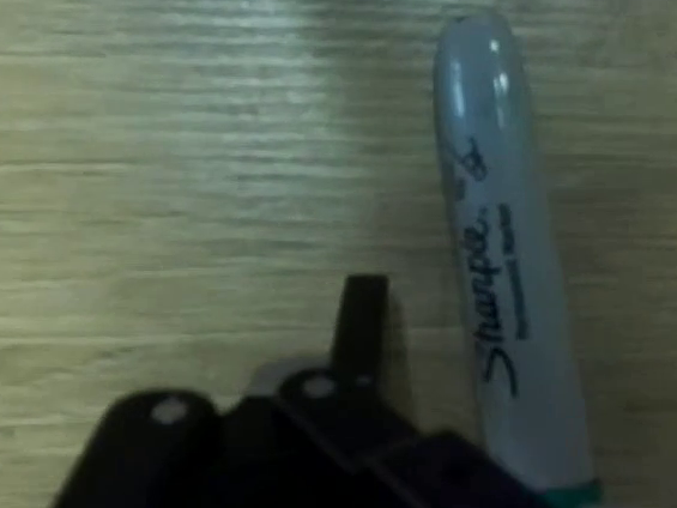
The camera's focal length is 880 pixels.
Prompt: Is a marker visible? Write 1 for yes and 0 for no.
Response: 1

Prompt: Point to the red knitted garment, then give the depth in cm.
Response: not in view

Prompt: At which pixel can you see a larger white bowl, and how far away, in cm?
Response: no larger white bowl in view

